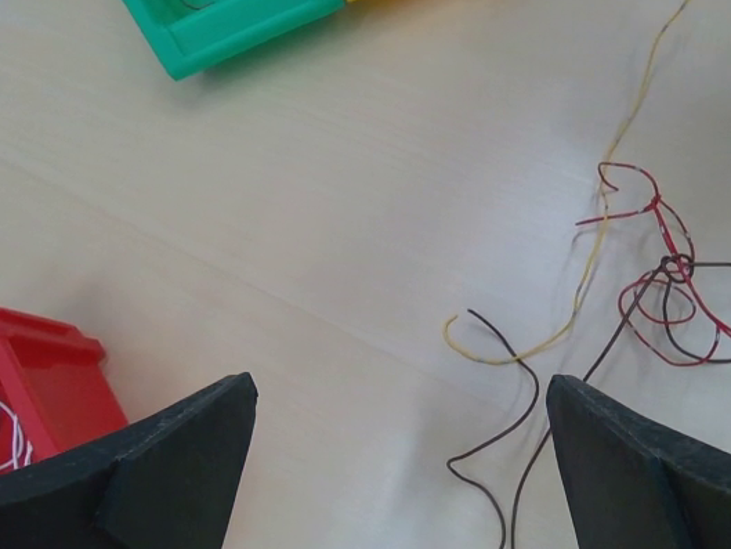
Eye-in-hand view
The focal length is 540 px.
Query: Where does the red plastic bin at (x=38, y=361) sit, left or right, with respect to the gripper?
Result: left
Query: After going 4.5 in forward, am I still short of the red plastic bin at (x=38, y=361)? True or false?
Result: false
